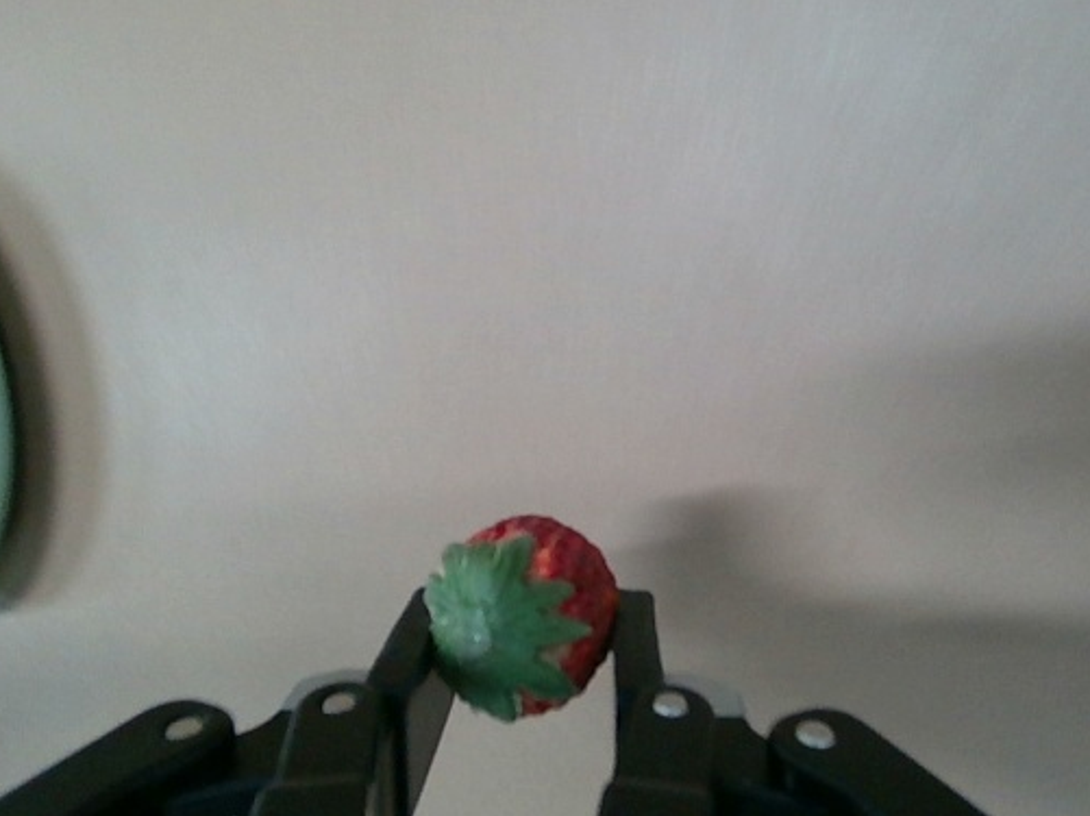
The breadth of the strawberry seen at x=521, y=597 is about 1.2 inches.
The camera sees the strawberry seen at x=521, y=597 at a depth of 5.3 inches.
